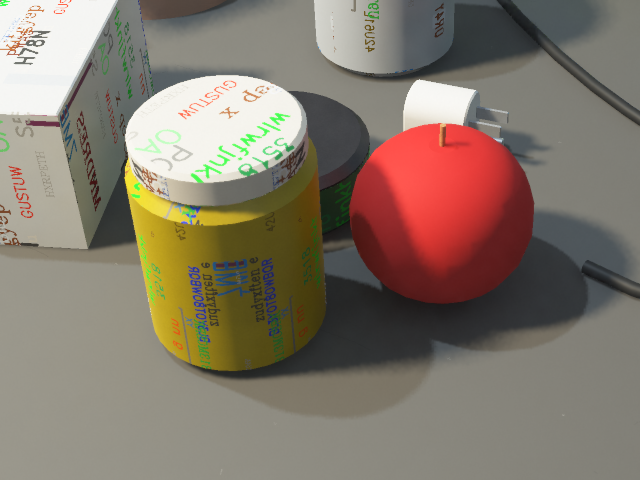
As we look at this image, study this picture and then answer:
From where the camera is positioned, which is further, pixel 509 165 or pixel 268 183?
pixel 509 165

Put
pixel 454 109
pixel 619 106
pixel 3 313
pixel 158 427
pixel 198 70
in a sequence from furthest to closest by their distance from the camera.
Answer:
pixel 198 70
pixel 619 106
pixel 454 109
pixel 3 313
pixel 158 427

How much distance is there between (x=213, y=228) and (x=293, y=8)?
1.046ft

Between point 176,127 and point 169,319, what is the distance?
0.08 meters

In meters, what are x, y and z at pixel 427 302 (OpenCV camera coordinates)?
(0.047, 0.027, 0.529)

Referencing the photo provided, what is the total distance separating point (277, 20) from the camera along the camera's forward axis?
737 millimetres

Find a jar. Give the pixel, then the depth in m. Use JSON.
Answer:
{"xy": [227, 221], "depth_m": 0.459}

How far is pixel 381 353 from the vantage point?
522 millimetres

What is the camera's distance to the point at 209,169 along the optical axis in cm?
45.2

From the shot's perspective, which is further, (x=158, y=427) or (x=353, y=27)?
(x=353, y=27)

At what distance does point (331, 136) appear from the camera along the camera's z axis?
583mm

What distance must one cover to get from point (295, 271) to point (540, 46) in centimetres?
27.7

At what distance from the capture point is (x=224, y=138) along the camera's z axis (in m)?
0.47

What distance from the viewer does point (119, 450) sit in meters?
0.49

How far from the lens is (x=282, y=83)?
68.4 centimetres

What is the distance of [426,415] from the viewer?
494 mm

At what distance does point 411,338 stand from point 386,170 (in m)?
0.07

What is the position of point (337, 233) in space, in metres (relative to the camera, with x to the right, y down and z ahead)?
(0.008, -0.003, 0.583)
